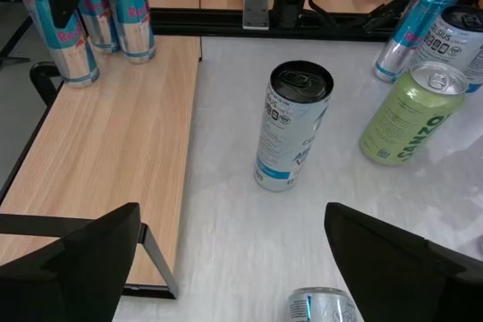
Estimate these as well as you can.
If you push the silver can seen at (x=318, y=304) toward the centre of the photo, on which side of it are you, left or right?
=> right
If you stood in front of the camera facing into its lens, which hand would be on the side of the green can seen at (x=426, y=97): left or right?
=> left
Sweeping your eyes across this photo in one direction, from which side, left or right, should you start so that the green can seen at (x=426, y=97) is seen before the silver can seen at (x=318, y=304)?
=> right
